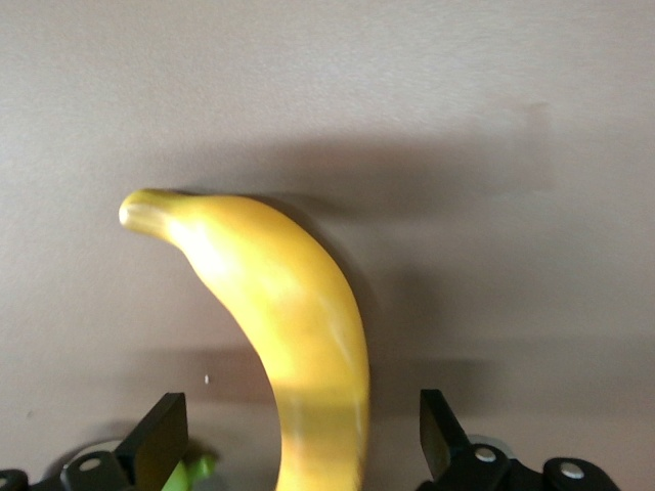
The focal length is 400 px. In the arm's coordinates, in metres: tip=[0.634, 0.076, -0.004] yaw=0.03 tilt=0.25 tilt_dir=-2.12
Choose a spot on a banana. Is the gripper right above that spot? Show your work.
Banana: at (288, 327)
Where the gripper would land: (305, 399)
Gap right in the picture ≈ 0.001 m
Gap up in the picture ≈ 0.046 m
Picture right, in the arm's axes = (cos(yaw), sin(yaw)) = (cos(0.03), sin(0.03)) = (1.000, 0.030)
Picture up, in the arm's axes = (-sin(yaw), cos(yaw)) = (-0.030, 1.000)
Move = gap right × picture right + gap up × picture up = 0.001 × (1.000, 0.030) + 0.046 × (-0.030, 1.000) = (0.000, 0.046) m
New position = tip + move = (0.634, 0.076) + (0.000, 0.046) = (0.634, 0.122) m
Length of the move = √(0.000² + 0.046²) = 0.046 m
Lined up (within 0.02 m)? 0.046 ≥ 0.02, so no
